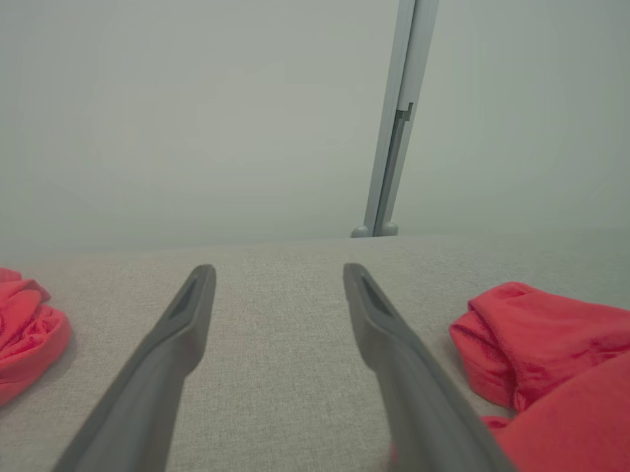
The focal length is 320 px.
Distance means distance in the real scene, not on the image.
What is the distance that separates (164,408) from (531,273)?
42.4 centimetres

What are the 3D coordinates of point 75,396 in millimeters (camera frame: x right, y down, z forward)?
(-163, 110, 196)

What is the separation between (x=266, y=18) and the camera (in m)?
0.53

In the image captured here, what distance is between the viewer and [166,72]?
525 mm

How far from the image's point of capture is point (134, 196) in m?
0.60

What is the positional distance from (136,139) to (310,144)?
12.65 inches

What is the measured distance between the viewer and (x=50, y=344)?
20.1cm

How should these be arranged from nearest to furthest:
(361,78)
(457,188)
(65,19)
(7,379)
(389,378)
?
(389,378) → (7,379) → (65,19) → (361,78) → (457,188)

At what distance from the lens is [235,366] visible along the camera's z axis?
0.23 m

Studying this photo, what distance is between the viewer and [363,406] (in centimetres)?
21.2

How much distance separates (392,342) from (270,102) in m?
0.59

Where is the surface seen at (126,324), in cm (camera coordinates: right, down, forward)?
(-16.2, 7.6, 26.0)

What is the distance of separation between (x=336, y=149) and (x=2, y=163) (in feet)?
2.01

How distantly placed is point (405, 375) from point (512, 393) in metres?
0.20

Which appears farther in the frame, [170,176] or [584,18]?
[584,18]

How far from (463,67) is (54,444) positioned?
798mm

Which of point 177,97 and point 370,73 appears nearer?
point 177,97

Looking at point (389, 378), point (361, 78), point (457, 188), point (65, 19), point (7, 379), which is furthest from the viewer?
point (457, 188)

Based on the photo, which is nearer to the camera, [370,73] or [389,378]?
[389,378]

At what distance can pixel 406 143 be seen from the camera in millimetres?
706

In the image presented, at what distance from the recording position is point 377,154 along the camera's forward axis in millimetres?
695

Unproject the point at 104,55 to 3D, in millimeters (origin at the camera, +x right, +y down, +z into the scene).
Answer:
(-336, -291, 488)

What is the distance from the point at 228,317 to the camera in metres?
0.28
